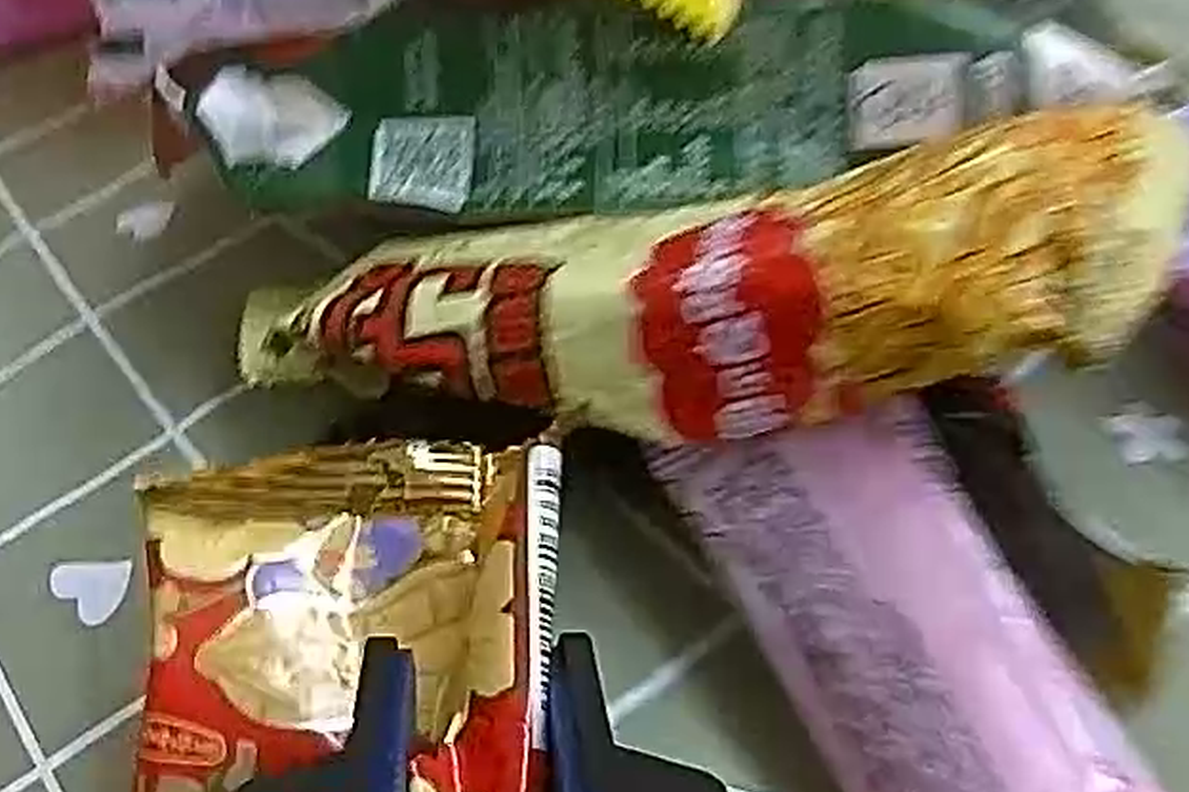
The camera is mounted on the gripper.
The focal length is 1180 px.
Is the width of the yellow wrapper at (1001,242) over 20 millimetres?
Answer:
Yes.
Tell me: right or left, which way does the yellow wrapper at (1001,242) have to move to be centred across the width of the photo?
Answer:
Left.
